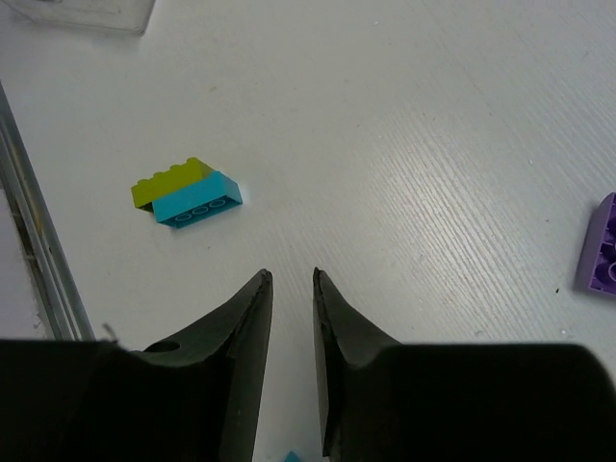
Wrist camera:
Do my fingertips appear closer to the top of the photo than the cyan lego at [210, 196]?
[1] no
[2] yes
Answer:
[1] no
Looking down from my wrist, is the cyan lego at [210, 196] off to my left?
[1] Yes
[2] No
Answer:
[1] Yes
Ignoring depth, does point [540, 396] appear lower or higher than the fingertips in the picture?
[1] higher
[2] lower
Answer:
[2] lower
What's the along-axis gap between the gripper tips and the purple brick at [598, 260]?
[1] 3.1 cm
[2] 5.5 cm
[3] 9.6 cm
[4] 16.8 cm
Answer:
[2] 5.5 cm
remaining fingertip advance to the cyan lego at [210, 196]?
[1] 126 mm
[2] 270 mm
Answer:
[1] 126 mm
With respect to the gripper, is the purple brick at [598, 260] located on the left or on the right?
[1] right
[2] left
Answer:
[1] right
